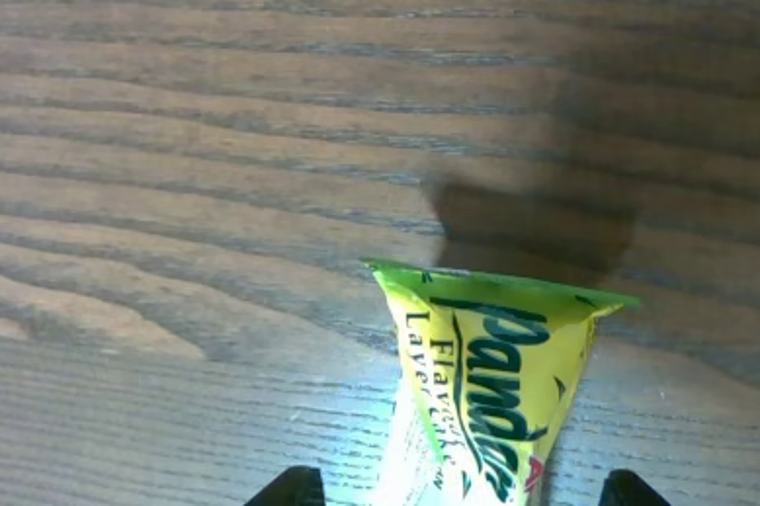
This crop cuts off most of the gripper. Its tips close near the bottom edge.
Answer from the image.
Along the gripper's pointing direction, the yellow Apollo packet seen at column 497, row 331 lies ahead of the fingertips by 3.5cm.
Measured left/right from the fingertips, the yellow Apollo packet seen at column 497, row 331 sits 0.9cm to the right.
